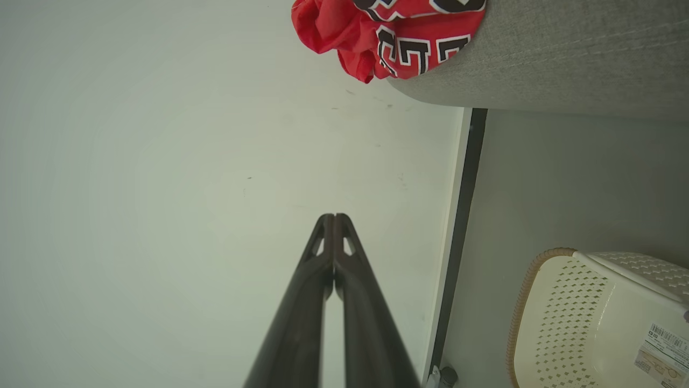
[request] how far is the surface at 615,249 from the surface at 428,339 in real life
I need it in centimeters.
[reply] 67.3
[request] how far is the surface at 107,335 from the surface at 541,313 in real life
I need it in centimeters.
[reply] 109.9
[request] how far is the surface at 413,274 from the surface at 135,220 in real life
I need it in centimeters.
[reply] 74.8
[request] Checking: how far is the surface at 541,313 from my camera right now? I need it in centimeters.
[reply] 41.7
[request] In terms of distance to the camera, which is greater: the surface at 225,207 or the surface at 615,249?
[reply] surface at 225,207
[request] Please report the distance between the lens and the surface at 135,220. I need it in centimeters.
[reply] 62.5
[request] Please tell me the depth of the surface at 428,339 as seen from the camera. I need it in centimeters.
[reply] 92.8
